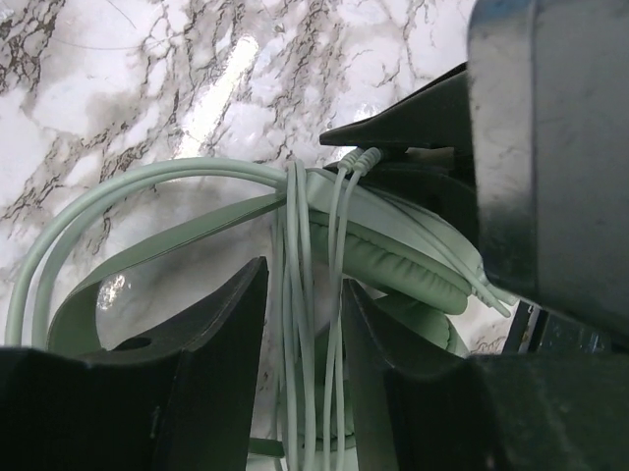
What depth would a depth sensor at the camera report for the spot at pixel (274, 150)? Report lengths in mm. No need to be exact. -> 247
What is the depth value of the spot at pixel (375, 169)? Report lengths in mm. No need to be exact. -> 161
Guess how far the spot at pixel (90, 53) is from the lens. Report lengths in mm. No need to be exact. -> 210
How far back from the lens is the spot at pixel (343, 121)? Report lengths in mm. No need to be exact. -> 267
What distance separates the spot at pixel (180, 108) from the camera? Report lengths in mm. No need to be exact. -> 226
How far is the spot at pixel (53, 82) from me, looking through this camera? Report lengths in mm. No need to be exact. -> 202
Give an estimate of the distance between the spot at pixel (90, 53) and the spot at pixel (175, 31). Report lengths in mm. No need to be exact. -> 49
Kindly provide the distance between the spot at pixel (274, 150) and the spot at pixel (180, 108). Report lengths in mm. No need to be exact. -> 61
